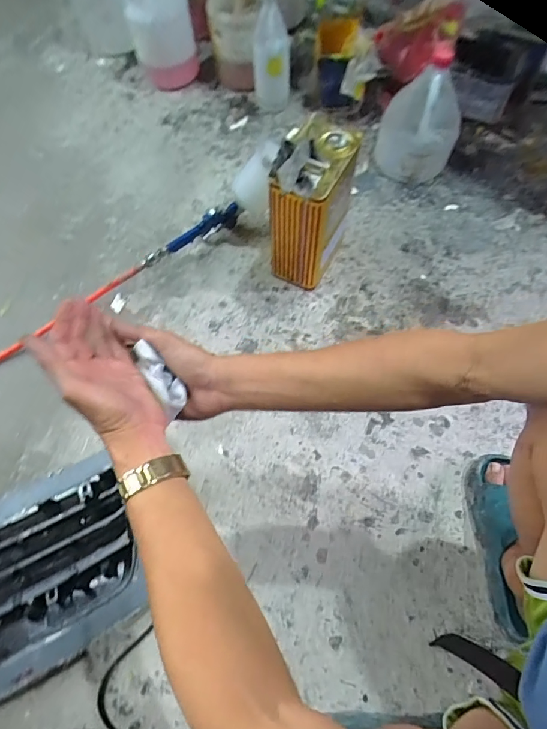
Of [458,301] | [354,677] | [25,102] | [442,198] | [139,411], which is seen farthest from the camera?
[25,102]

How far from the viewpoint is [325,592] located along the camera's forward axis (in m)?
0.653

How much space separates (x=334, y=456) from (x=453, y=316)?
0.364 metres

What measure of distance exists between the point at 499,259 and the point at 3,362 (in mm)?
1002

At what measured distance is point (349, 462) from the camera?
0.739 meters

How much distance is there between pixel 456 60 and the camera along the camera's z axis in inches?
33.32

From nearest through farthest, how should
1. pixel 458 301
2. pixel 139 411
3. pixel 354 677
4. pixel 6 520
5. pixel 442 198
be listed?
pixel 139 411
pixel 354 677
pixel 6 520
pixel 458 301
pixel 442 198

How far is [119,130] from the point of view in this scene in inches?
42.92

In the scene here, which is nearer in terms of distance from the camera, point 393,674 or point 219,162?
point 393,674

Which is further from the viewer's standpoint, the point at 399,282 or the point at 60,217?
the point at 60,217

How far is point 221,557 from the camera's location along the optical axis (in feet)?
1.089

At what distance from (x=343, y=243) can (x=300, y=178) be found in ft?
0.878

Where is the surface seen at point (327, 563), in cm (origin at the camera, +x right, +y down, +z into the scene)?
(8.4, 31.0, 67.2)

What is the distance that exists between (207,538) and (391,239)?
2.547ft

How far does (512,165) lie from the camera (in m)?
0.975

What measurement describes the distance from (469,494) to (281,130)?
923mm

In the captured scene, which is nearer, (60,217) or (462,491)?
(462,491)

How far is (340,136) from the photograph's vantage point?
0.707 meters

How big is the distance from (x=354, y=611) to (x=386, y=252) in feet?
2.201

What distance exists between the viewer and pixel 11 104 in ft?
3.677

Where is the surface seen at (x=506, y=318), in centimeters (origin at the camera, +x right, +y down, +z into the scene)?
(44.9, -9.0, 83.4)

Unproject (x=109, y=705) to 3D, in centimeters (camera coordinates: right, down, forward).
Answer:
(-23.0, 47.9, 60.8)

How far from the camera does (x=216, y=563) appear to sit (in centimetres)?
32.6
